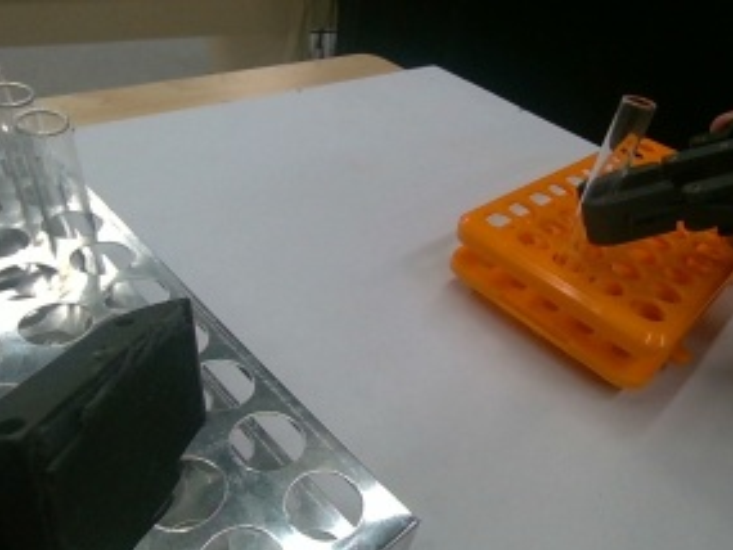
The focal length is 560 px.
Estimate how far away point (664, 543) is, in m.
0.23
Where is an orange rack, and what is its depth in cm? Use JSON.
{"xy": [610, 301], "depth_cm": 26.8}
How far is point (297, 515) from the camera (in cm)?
13.3
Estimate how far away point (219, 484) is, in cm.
13.5
